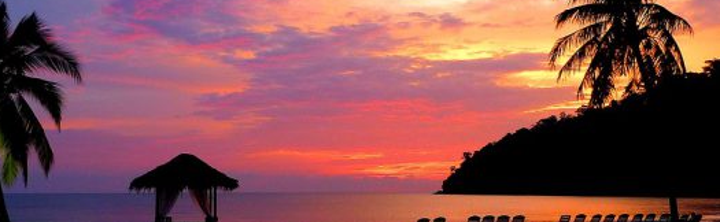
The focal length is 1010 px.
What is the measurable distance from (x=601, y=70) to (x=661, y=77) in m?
1.75

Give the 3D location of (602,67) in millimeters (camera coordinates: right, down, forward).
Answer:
(7007, -1254, 29723)

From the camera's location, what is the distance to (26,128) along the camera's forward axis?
28535mm

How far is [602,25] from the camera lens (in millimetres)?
30060

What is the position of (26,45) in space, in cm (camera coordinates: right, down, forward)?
(-953, -186, 2855)

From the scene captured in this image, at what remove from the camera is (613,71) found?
2981cm

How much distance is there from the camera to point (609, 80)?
98.4ft

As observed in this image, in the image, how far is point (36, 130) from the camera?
28.6m

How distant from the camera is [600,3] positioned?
97.4ft

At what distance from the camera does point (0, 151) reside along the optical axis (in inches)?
1126

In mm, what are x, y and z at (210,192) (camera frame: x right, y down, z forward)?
(-4185, 2285, 28285)

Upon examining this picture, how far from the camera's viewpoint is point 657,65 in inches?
1166

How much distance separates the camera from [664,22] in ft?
95.3

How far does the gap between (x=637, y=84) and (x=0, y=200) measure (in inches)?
734

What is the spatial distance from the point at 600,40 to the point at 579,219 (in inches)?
422
